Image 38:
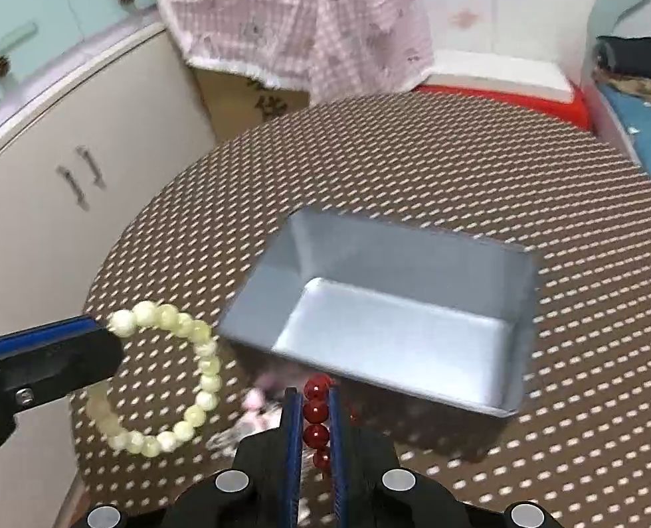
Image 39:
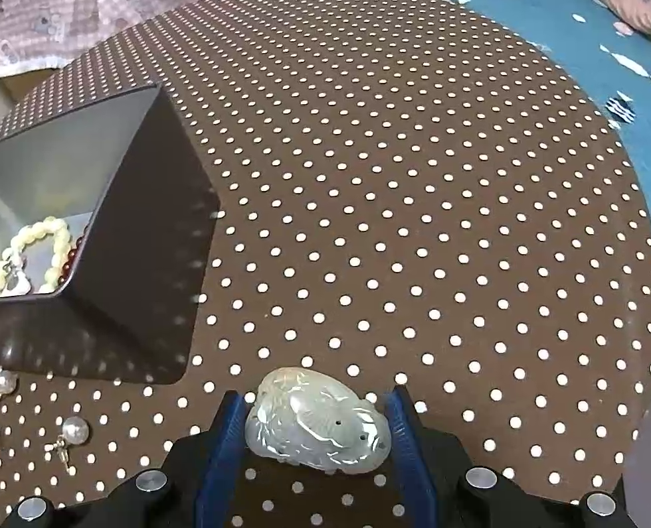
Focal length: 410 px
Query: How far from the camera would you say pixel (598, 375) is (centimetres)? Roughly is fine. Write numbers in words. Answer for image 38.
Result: twenty-one centimetres
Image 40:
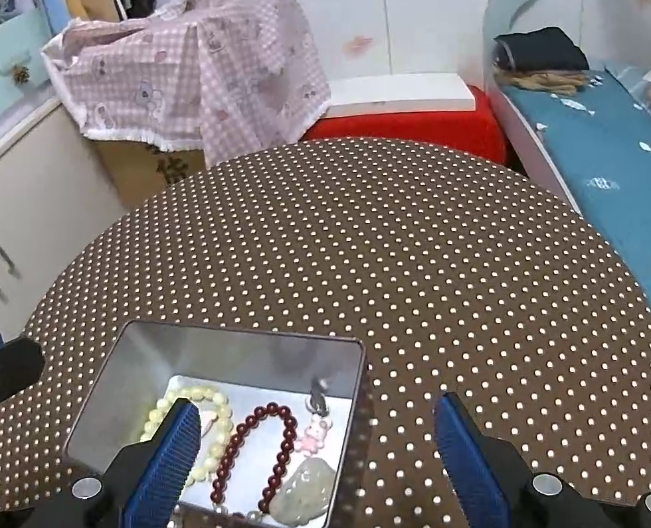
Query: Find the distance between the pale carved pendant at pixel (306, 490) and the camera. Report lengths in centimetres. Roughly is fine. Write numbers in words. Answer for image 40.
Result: twenty centimetres
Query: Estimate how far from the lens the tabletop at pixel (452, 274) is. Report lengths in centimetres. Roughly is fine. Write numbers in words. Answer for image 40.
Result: thirty centimetres
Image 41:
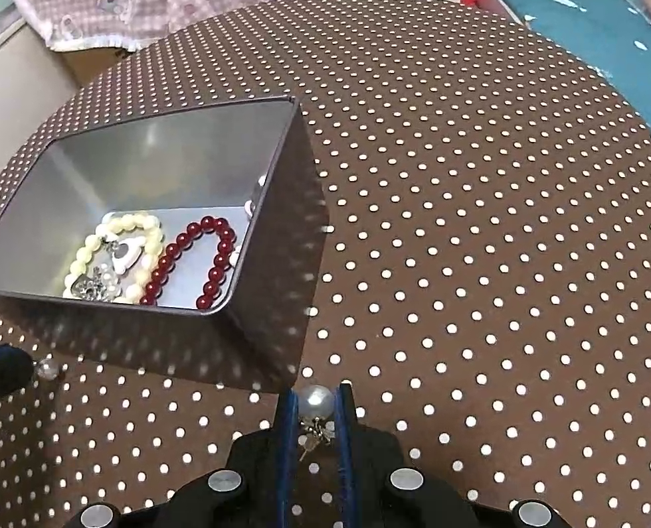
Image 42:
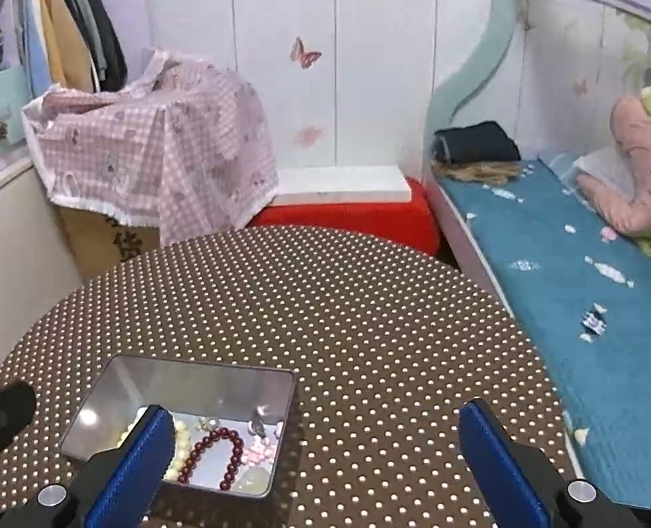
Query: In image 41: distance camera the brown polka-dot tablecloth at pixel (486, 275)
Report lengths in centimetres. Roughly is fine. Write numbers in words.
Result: seventeen centimetres
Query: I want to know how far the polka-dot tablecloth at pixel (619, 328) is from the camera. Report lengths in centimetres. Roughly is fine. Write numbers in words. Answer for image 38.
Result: twenty-three centimetres
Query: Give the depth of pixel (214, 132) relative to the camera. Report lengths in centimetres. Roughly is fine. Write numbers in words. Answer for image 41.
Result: seventeen centimetres
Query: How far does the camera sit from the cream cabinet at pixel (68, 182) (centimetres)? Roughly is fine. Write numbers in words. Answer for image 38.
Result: seventy-five centimetres
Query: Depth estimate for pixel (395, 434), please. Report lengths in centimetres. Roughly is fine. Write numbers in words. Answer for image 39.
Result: ten centimetres
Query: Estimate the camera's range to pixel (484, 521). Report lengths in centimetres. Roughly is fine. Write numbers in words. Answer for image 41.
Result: six centimetres
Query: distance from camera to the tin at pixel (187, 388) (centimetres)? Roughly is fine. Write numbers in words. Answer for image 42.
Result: twenty-eight centimetres
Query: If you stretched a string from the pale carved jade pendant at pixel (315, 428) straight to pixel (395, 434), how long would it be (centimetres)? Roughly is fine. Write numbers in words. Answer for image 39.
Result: two centimetres
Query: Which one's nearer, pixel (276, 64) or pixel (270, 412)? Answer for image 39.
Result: pixel (270, 412)
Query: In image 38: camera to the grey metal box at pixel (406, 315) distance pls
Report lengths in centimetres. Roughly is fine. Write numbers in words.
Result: twenty-six centimetres
